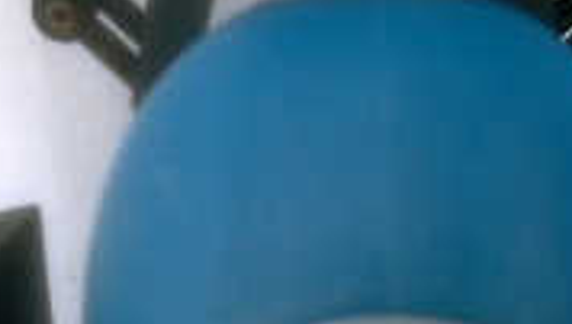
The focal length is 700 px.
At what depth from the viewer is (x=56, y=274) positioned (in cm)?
28.0

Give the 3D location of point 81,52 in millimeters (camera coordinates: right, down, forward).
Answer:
(-75, -40, 256)

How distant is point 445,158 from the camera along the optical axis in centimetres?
8.2

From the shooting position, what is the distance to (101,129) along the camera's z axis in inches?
10.35

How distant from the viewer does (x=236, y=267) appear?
8.2 centimetres

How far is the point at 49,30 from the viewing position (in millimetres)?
123

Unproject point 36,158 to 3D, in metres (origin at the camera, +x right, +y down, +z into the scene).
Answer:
(-0.097, -0.001, 0.268)

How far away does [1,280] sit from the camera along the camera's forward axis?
8.7 centimetres

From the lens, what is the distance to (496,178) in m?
0.08

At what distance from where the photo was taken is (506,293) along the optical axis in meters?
0.08

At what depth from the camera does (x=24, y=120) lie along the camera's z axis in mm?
265
